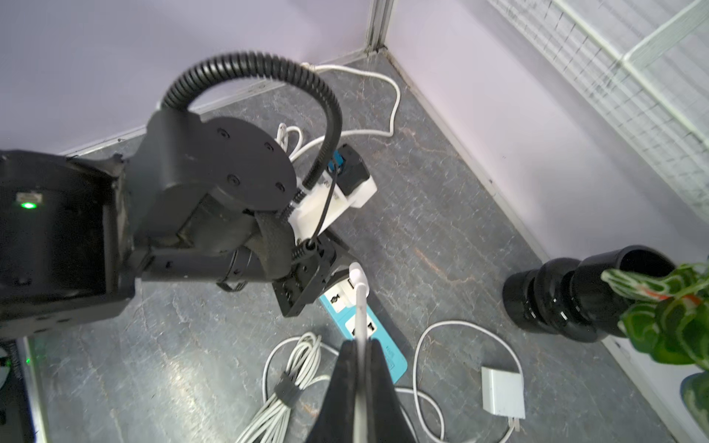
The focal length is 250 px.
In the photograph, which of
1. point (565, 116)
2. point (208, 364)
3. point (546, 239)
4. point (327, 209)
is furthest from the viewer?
point (546, 239)

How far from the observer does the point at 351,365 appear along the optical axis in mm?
80

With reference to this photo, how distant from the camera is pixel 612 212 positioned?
360 mm

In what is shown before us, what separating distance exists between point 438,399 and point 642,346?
240 mm

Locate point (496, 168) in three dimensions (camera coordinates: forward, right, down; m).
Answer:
(0.497, 0.284, -0.088)

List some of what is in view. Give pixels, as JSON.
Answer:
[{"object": "thin white cable", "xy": [358, 303]}]

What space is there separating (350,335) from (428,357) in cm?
13.0

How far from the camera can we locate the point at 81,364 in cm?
31.3

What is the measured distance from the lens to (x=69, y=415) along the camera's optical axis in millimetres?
296

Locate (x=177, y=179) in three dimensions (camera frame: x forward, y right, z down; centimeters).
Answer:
(10.5, -7.5, -1.5)

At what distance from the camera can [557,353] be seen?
399mm

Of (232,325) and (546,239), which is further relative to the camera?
(546,239)

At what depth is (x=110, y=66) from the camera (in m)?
0.370

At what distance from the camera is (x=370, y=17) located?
0.517m

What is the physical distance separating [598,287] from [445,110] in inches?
16.16

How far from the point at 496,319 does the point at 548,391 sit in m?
0.115

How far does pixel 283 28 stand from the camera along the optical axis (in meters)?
0.453

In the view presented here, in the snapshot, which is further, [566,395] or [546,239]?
[546,239]
